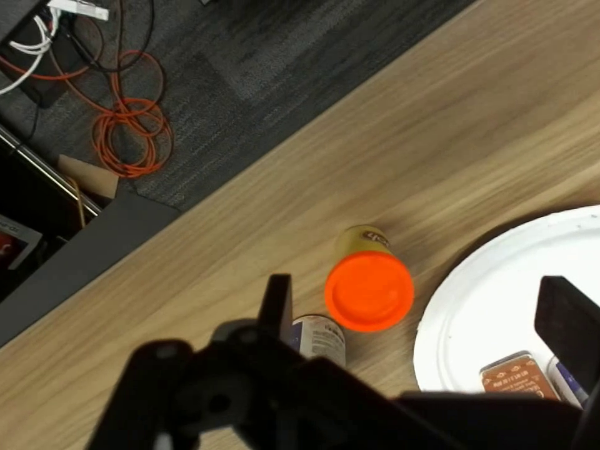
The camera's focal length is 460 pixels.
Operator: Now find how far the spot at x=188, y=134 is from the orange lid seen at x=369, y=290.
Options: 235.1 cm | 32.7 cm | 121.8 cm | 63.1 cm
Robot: 121.8 cm
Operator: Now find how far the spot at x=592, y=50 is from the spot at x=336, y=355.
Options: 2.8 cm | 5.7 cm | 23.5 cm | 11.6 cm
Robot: 23.5 cm
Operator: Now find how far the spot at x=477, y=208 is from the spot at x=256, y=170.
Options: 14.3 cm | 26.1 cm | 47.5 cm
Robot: 14.3 cm
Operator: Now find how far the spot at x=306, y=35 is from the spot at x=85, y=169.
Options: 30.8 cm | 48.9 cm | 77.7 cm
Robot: 77.7 cm
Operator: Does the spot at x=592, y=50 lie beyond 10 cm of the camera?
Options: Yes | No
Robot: Yes
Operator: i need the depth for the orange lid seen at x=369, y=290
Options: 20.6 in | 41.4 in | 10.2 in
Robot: 10.2 in
